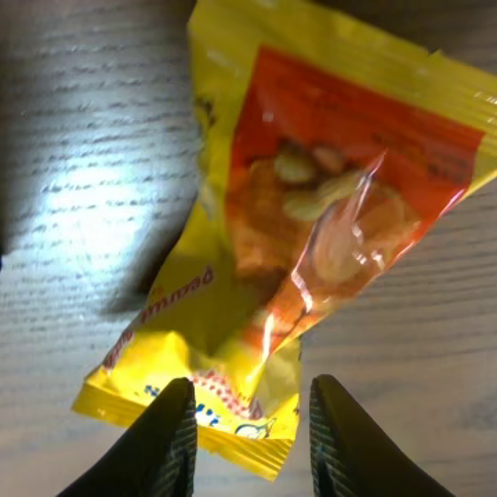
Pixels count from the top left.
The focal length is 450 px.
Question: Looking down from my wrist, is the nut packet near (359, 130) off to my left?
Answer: No.

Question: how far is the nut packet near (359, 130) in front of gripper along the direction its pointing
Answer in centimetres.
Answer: 1.3

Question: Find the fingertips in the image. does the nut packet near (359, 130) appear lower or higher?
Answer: Higher.

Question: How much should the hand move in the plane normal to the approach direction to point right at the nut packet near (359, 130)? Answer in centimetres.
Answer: right: 2.1, up: 5.6

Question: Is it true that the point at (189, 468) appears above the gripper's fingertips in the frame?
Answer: No.

